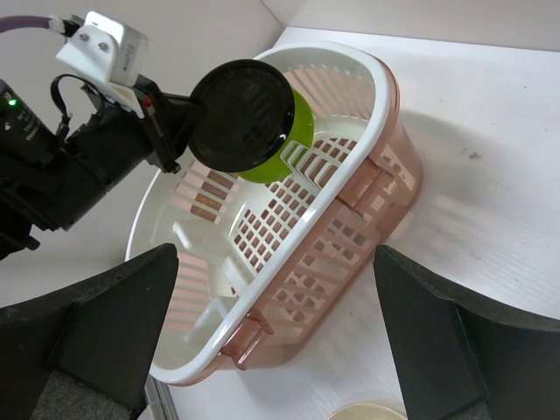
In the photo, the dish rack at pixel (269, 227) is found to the left of the gripper.
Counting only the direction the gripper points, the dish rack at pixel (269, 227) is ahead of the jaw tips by 25cm.
